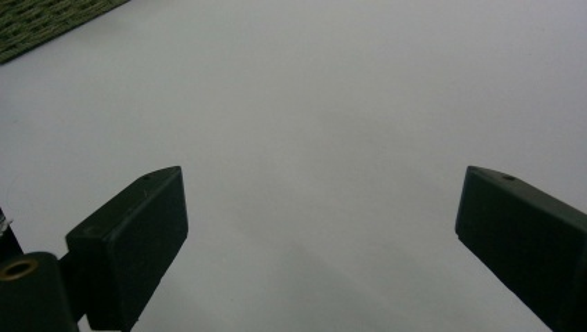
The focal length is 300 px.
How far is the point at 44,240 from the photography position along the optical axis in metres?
0.204

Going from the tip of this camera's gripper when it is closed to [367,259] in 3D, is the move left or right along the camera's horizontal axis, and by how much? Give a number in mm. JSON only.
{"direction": "right", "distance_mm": 35}

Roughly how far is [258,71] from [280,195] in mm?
131

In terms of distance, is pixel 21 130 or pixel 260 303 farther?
pixel 21 130

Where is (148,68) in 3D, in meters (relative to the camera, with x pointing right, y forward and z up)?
(-0.142, 0.295, 0.096)

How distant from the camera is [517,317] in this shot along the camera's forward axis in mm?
151

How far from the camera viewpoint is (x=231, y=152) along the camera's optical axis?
0.228 metres

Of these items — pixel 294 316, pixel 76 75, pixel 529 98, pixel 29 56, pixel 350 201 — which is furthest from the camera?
pixel 29 56

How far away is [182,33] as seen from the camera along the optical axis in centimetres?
32.2

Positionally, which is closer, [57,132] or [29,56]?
[57,132]

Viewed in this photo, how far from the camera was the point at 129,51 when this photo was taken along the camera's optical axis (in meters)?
0.314

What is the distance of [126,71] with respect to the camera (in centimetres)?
29.7

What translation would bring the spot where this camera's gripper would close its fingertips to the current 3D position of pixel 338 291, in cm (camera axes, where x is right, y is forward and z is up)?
(1.6, 5.5, -6.3)

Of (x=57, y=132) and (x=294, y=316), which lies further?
(x=57, y=132)

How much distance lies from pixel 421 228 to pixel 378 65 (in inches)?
5.91

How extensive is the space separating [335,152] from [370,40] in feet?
0.438

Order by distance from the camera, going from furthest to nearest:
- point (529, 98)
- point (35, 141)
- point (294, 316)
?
point (35, 141), point (529, 98), point (294, 316)

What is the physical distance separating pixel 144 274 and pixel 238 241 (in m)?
0.121

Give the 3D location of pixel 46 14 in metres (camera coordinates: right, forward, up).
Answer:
(-0.269, 0.327, 0.165)

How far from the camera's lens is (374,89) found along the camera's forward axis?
248 millimetres

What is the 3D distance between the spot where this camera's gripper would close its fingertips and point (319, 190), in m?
0.091

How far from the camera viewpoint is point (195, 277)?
180 mm

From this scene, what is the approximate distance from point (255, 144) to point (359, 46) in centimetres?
14.0

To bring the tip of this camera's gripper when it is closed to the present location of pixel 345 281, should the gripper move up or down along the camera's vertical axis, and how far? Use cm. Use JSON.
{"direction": "down", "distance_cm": 5.9}

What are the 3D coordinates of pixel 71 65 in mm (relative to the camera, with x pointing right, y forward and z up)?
(-230, 310, 104)

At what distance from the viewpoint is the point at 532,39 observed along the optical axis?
26.0 cm

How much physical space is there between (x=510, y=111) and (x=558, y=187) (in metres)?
0.065
